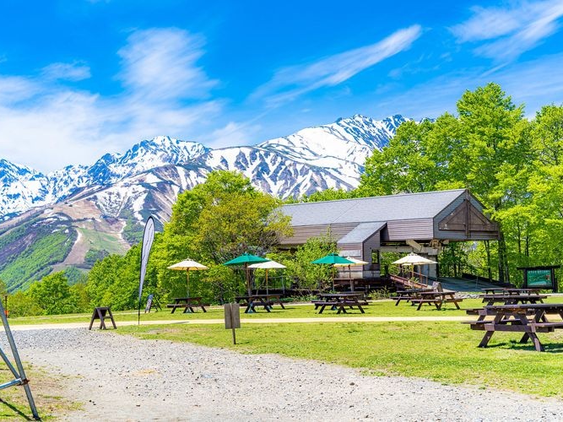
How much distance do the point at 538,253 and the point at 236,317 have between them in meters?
35.9

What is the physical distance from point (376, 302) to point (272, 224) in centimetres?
1005

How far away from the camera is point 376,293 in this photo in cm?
3941

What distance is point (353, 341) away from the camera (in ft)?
49.4

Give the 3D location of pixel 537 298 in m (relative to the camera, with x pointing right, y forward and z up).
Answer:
(6.86, 16.81, -2.34)

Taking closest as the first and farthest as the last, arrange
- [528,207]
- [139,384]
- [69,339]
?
[139,384] → [69,339] → [528,207]

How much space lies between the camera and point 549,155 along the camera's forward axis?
153ft

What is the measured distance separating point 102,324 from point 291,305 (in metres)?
14.0

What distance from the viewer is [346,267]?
43200 millimetres

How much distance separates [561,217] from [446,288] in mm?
9042

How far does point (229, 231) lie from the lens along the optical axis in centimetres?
4017

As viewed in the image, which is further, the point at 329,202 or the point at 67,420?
the point at 329,202

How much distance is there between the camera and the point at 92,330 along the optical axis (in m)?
21.6

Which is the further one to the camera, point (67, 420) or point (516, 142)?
point (516, 142)

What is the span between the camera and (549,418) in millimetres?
7068

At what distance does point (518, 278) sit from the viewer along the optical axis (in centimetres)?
5134

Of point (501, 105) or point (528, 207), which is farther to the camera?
point (501, 105)

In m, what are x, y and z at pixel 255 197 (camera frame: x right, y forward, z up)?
(-1.98, 47.10, 1.05)

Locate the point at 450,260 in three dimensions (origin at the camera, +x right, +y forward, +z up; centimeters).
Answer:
(1473, 5461, -431)

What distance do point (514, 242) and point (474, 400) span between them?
1870 inches

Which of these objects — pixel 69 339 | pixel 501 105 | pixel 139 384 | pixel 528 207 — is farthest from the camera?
pixel 501 105

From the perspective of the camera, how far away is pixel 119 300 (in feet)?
252

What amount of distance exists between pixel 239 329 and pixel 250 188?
111 feet
